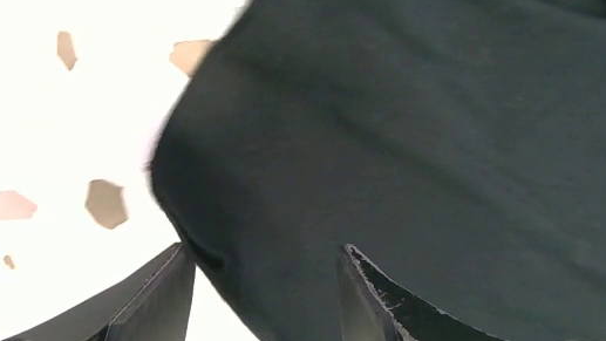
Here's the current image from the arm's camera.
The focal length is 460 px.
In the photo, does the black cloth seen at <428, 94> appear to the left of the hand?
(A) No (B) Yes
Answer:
A
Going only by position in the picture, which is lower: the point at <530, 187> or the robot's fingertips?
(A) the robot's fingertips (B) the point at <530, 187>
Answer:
A
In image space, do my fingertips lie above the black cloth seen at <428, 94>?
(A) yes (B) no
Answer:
B
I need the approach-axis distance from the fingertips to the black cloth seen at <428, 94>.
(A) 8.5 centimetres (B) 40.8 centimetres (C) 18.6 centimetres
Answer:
A
